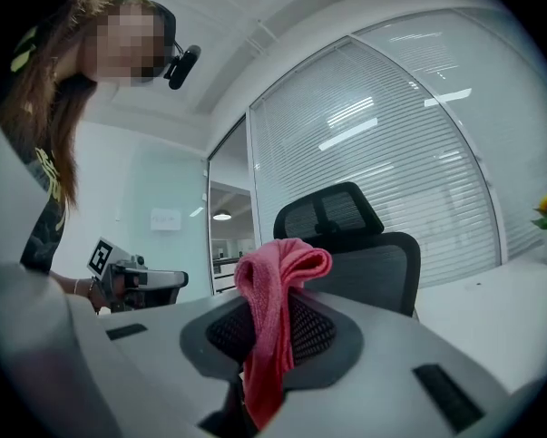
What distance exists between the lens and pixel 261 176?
0.906 meters

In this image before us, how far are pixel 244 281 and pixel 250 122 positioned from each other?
1.337 m

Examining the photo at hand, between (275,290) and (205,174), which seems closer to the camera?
(275,290)

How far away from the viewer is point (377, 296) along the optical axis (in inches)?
12.38

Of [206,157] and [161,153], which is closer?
[161,153]

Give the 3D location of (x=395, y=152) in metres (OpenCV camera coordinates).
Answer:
(0.467, -0.259, 0.390)

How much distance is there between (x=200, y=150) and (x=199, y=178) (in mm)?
493

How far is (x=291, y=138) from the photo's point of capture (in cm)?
76.2

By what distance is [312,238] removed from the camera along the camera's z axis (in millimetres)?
474

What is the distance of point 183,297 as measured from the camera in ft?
3.587

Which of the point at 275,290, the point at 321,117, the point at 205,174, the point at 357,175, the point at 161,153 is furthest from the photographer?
the point at 205,174

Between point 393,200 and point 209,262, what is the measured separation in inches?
64.32

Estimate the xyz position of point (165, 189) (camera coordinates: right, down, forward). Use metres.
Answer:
(-1.150, -0.321, 1.227)

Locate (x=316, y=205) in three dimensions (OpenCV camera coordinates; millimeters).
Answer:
(145, -47, 452)

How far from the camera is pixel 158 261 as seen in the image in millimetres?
1021

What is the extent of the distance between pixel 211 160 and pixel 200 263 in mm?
1339

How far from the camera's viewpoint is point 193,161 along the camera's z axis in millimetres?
1549

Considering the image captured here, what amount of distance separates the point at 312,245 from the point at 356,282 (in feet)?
0.640

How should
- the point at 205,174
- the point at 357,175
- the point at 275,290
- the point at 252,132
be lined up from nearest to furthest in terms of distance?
the point at 275,290 → the point at 357,175 → the point at 252,132 → the point at 205,174

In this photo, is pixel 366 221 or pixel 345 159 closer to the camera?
pixel 366 221

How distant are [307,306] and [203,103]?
9.345 feet

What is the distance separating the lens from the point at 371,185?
459 mm

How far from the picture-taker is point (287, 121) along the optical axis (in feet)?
2.630
